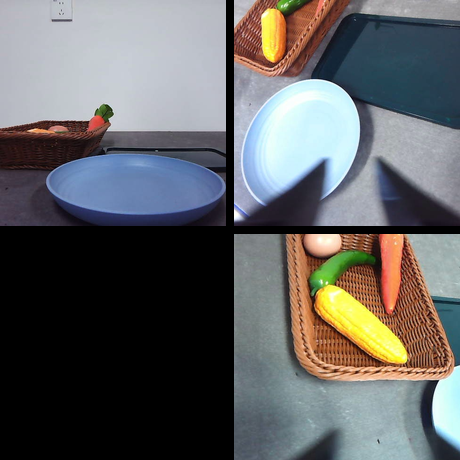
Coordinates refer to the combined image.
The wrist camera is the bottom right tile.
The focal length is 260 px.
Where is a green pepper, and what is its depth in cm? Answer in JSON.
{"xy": [333, 268], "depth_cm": 36.8}
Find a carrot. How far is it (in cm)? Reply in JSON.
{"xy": [391, 269], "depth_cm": 40.3}
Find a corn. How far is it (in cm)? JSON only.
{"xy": [359, 324], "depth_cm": 31.7}
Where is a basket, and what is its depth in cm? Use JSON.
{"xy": [304, 342], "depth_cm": 26.0}
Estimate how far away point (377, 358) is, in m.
0.329
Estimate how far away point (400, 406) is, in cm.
34.8
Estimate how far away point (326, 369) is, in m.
0.257
